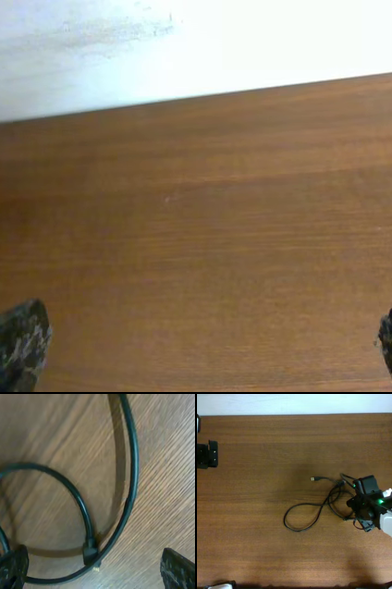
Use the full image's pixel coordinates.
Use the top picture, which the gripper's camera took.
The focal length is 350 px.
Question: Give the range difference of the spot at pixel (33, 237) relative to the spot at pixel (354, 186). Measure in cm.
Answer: 8.4 cm

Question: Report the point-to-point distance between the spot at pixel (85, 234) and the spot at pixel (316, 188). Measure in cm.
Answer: 31.6 cm

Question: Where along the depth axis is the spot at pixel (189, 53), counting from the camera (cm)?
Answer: 48.5 cm

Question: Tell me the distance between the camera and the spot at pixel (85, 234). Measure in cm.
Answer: 49.8 cm

